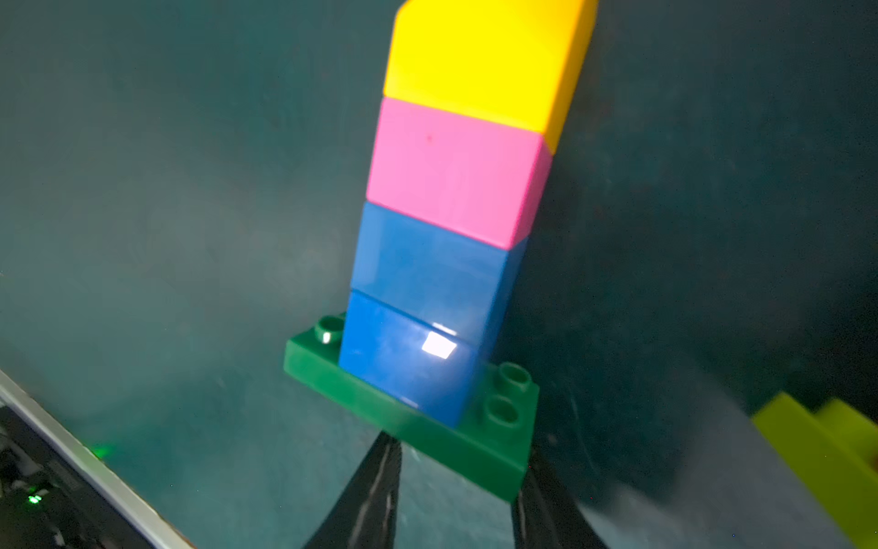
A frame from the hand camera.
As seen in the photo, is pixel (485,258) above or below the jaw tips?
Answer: above
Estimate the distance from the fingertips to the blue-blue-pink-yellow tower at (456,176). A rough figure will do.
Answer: roughly 8cm
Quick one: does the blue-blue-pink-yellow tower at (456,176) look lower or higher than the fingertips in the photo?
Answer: higher
